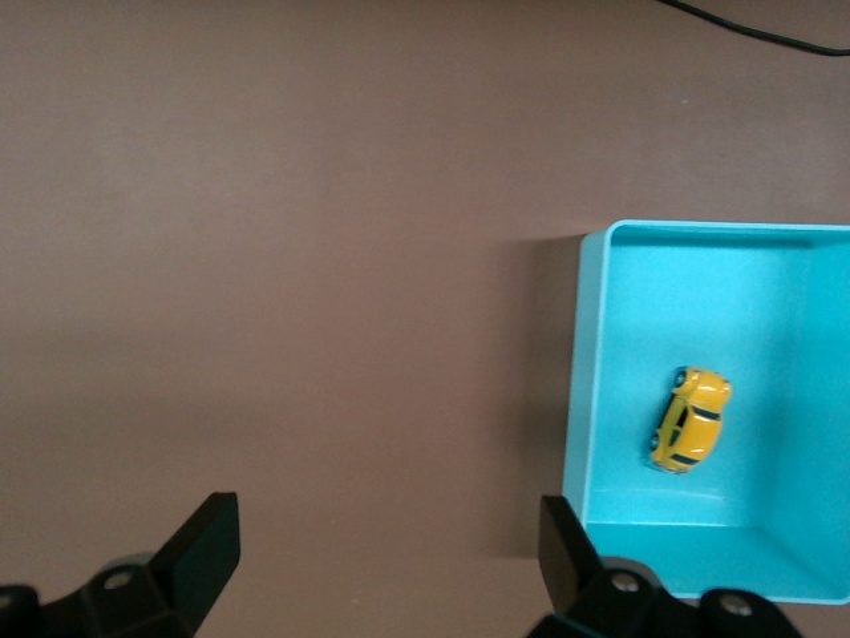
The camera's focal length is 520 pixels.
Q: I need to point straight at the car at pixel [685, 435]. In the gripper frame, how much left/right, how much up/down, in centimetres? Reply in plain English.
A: The sideways and vertical offset from the gripper's axis to the car at pixel [685, 435] is 26.5 centimetres right and 9.0 centimetres down.
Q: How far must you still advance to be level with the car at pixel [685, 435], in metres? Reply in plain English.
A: In the gripper's forward direction, the gap from the tips to the car at pixel [685, 435] measures 0.324 metres.
